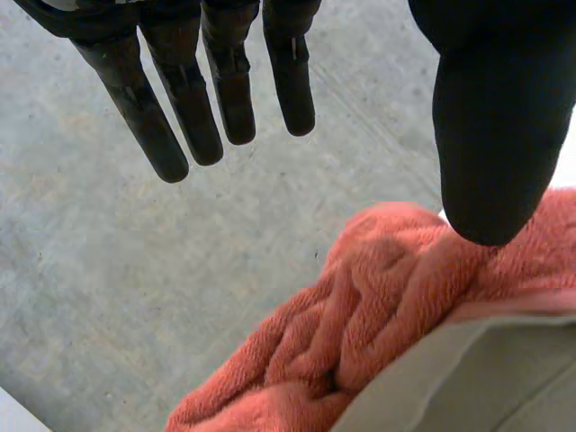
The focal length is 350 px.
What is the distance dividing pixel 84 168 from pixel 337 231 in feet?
1.122

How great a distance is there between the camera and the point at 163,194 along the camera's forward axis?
1.504 ft

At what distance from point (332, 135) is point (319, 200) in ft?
0.328

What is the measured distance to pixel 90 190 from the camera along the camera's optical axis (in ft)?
1.442

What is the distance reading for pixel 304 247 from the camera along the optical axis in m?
0.492

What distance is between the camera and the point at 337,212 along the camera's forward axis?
50.8cm

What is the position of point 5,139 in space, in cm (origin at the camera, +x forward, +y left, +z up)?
(42.6, 34.5, 9.8)

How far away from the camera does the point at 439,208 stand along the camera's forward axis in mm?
548

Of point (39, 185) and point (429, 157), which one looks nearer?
point (39, 185)

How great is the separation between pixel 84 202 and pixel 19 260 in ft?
0.318

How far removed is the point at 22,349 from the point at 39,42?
0.379m

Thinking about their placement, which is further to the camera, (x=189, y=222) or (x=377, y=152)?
(x=377, y=152)

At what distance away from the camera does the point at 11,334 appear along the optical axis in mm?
403

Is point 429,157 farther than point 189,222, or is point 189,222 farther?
point 429,157

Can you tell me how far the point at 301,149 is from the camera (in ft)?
1.666

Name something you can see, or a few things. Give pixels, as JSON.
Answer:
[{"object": "orange towel", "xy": [360, 333]}, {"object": "beige cloth", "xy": [467, 378]}]

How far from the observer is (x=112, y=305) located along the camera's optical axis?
1.409 ft

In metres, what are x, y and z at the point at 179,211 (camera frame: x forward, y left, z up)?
(0.460, 0.142, 0.010)
